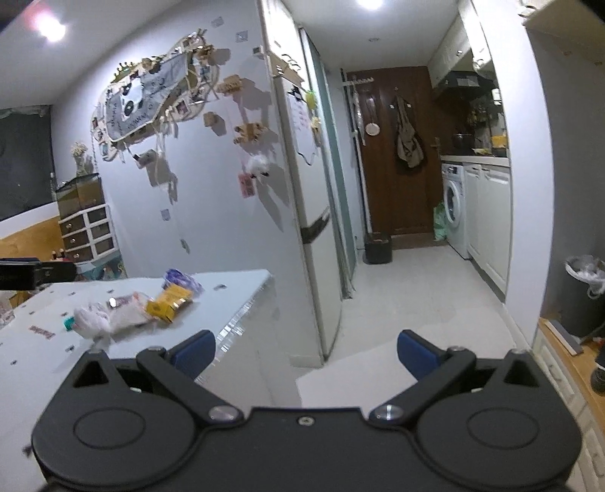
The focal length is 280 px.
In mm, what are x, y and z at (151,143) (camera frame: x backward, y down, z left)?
(-1140, -585, 773)

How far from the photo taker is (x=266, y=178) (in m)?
1.09

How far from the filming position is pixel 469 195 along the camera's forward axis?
6.245 feet

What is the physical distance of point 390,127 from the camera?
2.72 m

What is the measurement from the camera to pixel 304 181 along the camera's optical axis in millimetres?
1163

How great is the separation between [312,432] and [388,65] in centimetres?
330.7

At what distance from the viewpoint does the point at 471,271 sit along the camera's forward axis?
2032mm

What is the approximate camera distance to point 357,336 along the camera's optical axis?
1575 mm

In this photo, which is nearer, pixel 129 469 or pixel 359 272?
pixel 129 469

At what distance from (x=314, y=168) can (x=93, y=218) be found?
1.27 meters

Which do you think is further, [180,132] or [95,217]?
[95,217]

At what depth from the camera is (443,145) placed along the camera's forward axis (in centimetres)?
264.6

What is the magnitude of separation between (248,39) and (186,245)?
3.290 ft

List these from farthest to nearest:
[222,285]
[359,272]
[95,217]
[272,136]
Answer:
[359,272] > [95,217] > [272,136] > [222,285]

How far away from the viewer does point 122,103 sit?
107.7 cm

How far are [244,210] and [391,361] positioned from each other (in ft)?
3.30

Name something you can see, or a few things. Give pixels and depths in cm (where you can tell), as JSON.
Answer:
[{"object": "white crumpled wad", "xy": [92, 319], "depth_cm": 38.7}, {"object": "grey bin", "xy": [582, 295]}]

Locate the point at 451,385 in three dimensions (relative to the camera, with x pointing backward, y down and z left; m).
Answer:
(-0.067, 0.035, -0.041)
